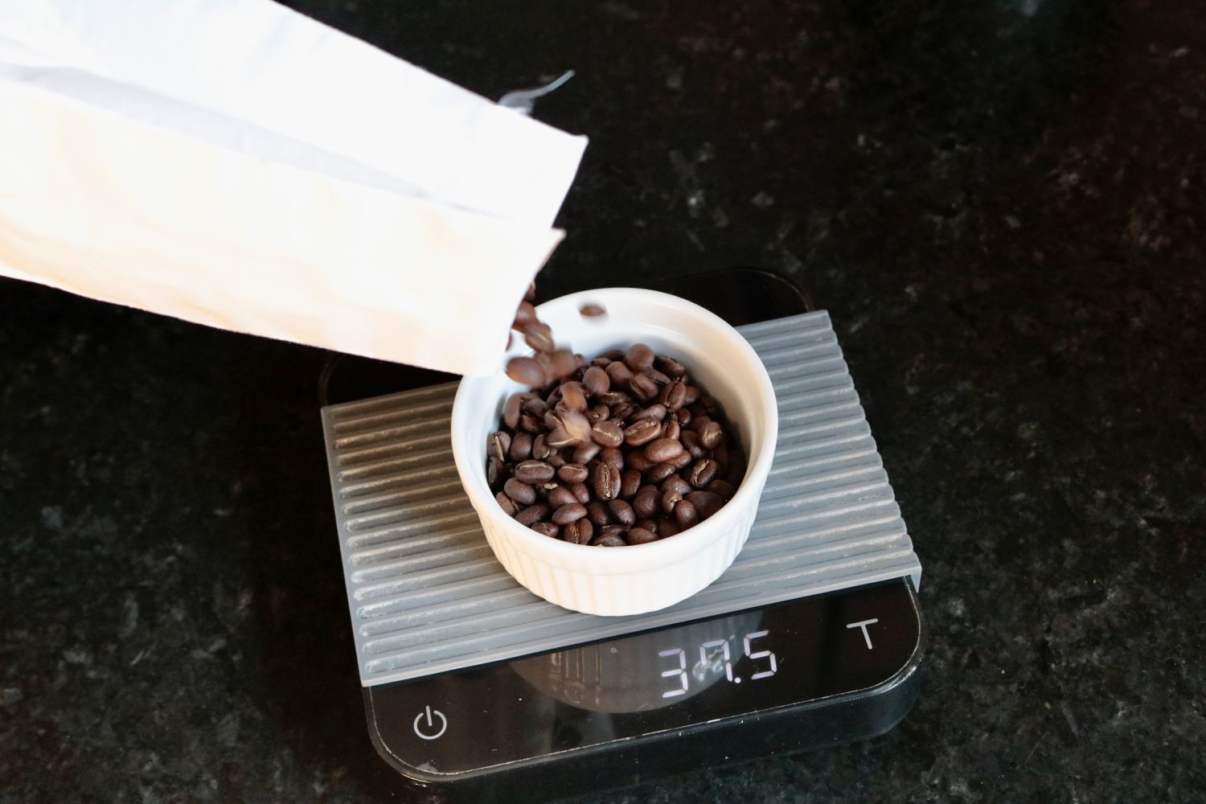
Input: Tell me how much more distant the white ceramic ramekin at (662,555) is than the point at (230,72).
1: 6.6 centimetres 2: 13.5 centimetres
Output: 1
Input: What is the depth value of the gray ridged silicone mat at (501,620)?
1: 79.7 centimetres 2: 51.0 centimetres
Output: 2
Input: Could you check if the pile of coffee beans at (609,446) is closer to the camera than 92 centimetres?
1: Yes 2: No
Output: 1
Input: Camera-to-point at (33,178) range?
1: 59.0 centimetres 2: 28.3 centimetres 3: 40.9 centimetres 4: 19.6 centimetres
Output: 3
